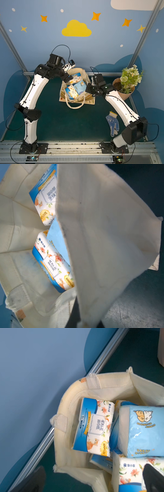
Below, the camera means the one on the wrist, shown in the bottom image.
Input: What distance lies between the pale blue pack at [152, 431] and the tips of the gripper? Give it in centimetres.
Output: 16 centimetres
